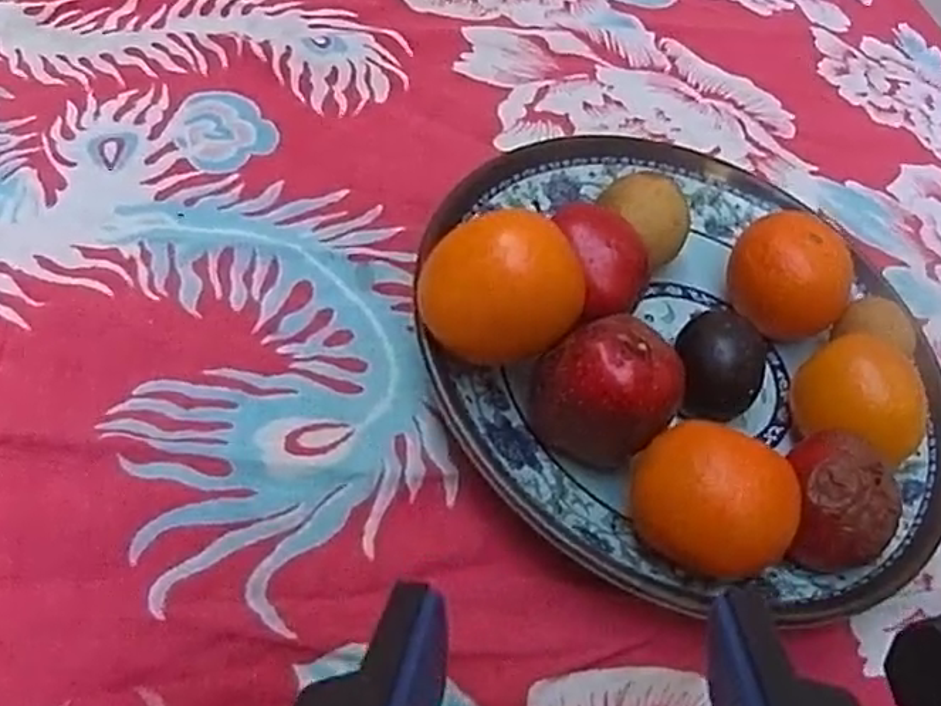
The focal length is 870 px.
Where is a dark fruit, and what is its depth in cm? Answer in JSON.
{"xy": [848, 489], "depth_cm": 17.6}
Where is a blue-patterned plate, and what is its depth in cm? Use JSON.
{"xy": [572, 502], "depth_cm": 18.1}
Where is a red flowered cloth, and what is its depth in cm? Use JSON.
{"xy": [27, 308], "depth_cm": 17.0}
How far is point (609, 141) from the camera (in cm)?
24.5
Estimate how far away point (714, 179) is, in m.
0.257
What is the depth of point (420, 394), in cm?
19.1
